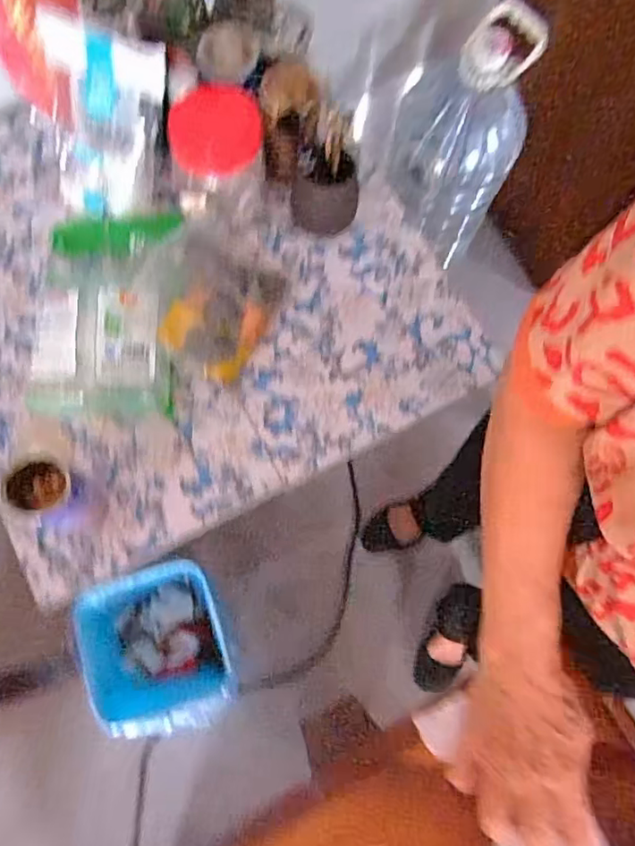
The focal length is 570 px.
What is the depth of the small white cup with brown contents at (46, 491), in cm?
57.7
